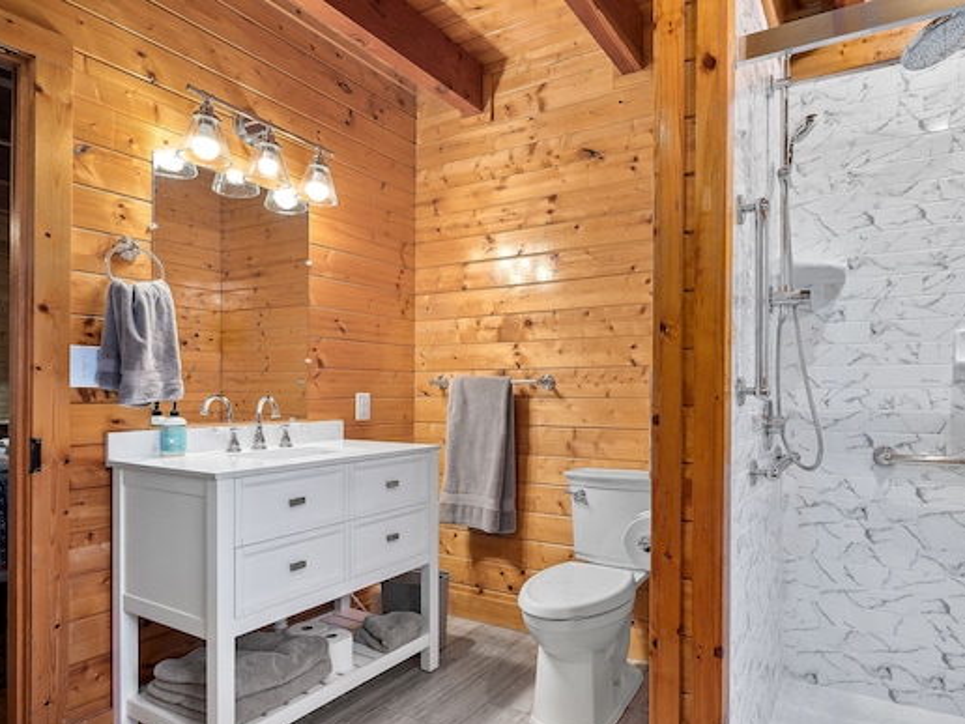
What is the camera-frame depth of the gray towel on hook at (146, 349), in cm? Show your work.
Opposite edges: (140, 280), (140, 405)
Real size parallel to the image plane ≈ 38.9 cm
Apparent size = 405 − 280 = 125 px
Focal length ≈ 580 px
Depth = focal length × real size / apparent size = 580 × 38.9 / 125 = 180.5 cm
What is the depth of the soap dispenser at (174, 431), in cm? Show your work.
Opposite edges: (173, 401), (173, 455)
Real size parallel to the image plane ≈ 18.3 cm
Apparent size = 455 − 401 = 54 px
Depth = focal length × real size / apparent size = 580 × 18.3 / 54 = 196.6 cm
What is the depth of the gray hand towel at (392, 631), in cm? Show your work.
Opposite edges: (354, 636), (423, 628)
Real size parallel to the image plane ≈ 27.1 cm
Apparent size = √((423 − 354)² + (636 − 628)²) = 69 px
Depth = focal length × real size / apparent size = 580 × 27.1 / 69 = 227.8 cm
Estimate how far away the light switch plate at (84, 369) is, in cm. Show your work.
Opposite edges: (84, 345), (84, 389)
Real size parallel to the image plane ≈ 13.3 cm
Apparent size = 389 − 345 = 44 px
Depth = focal length × real size / apparent size = 580 × 13.3 / 44 = 175.3 cm
